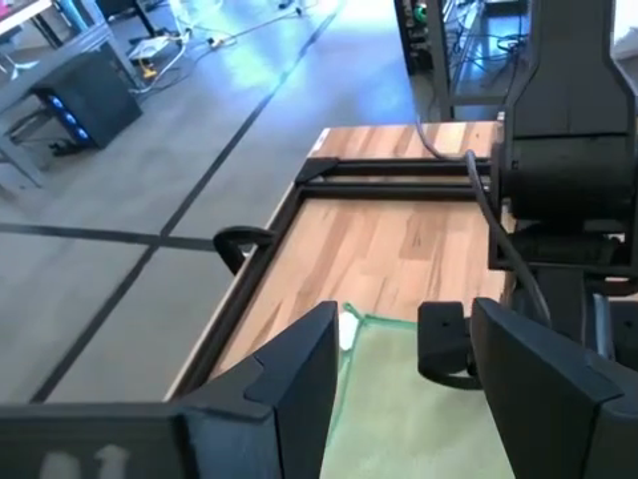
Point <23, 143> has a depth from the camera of 3.292 m.
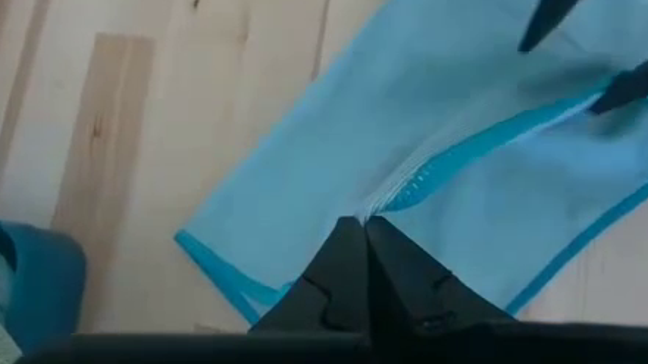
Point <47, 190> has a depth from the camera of 0.260 m.
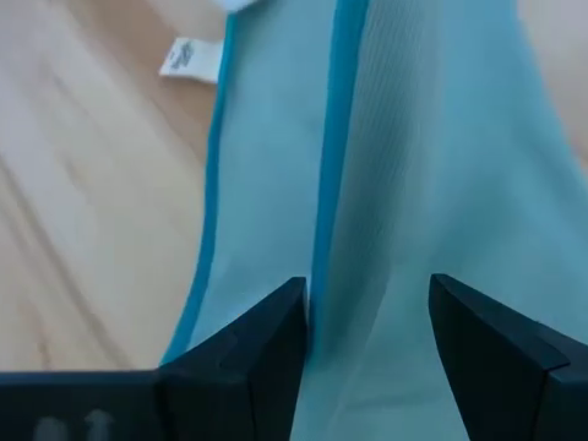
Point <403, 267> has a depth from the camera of 0.156 m.
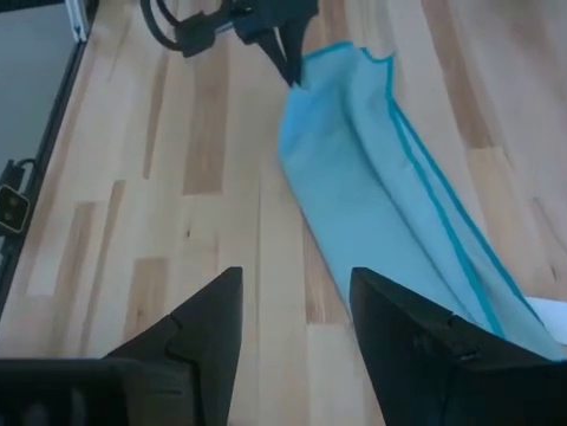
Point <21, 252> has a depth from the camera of 0.413 m.
